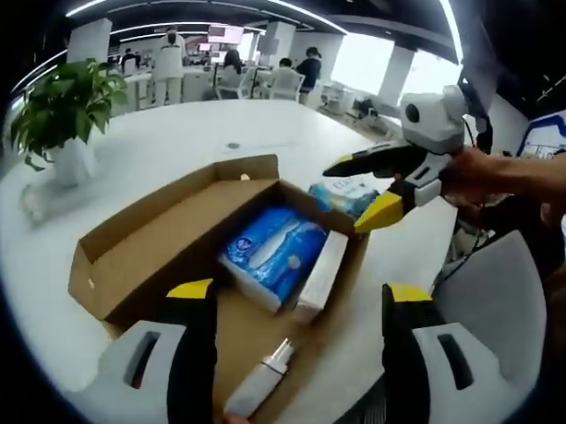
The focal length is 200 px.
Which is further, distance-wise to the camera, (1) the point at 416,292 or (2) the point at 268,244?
(2) the point at 268,244

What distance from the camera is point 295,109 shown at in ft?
3.275

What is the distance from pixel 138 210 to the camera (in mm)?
244

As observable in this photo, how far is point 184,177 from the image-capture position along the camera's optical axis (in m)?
0.309

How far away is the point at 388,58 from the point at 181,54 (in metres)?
4.841

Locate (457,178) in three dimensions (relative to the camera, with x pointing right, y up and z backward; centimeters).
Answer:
(19.7, 3.6, -15.4)

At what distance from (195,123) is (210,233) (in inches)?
23.31

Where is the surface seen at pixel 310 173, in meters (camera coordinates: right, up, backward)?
(0.070, 0.098, -0.491)

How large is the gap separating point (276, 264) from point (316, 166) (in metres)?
0.380

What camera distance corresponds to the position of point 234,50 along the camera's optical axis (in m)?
2.042

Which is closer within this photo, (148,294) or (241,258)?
(148,294)

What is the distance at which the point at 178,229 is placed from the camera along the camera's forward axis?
0.211 metres

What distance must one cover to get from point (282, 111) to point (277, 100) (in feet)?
0.839

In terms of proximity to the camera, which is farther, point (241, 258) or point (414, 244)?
point (414, 244)

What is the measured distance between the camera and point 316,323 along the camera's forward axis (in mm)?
213

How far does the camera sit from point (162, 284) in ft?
0.522

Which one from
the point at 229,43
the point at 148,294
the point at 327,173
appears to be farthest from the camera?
the point at 229,43

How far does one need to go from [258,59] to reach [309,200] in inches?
159.96

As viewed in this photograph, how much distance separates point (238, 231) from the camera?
24.0cm

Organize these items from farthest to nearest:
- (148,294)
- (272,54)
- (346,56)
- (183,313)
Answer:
(346,56) → (272,54) → (148,294) → (183,313)

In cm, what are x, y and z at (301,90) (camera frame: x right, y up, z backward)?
(30.2, 216.4, -301.3)

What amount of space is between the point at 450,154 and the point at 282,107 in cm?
99.4

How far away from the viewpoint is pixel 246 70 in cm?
229.3
